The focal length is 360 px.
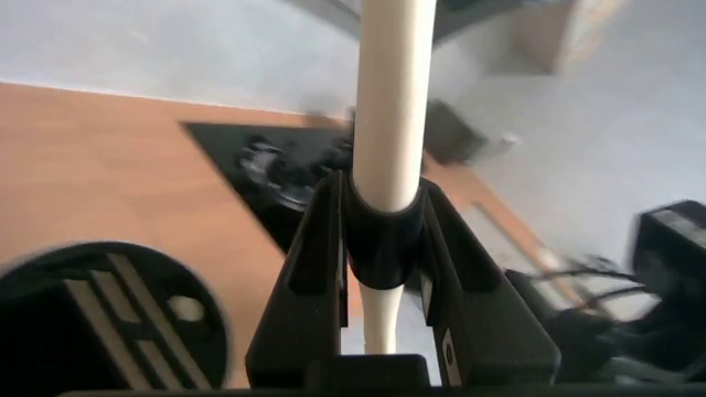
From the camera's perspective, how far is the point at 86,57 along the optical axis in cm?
57.4

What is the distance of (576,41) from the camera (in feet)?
4.339

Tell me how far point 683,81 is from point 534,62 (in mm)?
531

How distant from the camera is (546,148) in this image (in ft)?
5.000

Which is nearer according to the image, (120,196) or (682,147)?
(120,196)

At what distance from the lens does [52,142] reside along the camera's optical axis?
47.6 centimetres

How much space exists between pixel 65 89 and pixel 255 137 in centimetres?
37.1

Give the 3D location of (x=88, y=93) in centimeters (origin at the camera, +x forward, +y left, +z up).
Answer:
(58.8, 44.0, 18.3)

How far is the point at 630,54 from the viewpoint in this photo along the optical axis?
133.1 centimetres

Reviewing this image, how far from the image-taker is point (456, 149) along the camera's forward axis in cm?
152.8

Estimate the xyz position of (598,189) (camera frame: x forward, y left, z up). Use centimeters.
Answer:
(140.2, -97.7, 5.4)

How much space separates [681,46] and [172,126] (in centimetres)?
163.3

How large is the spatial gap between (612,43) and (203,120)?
1.501 meters

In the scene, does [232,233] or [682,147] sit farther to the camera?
[682,147]

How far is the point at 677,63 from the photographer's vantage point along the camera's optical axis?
4.066 ft

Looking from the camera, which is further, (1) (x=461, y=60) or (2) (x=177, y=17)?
(1) (x=461, y=60)

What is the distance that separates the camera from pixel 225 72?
814 millimetres

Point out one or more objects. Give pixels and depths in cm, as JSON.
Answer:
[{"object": "black gas stove", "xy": [288, 175], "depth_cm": 83.1}]
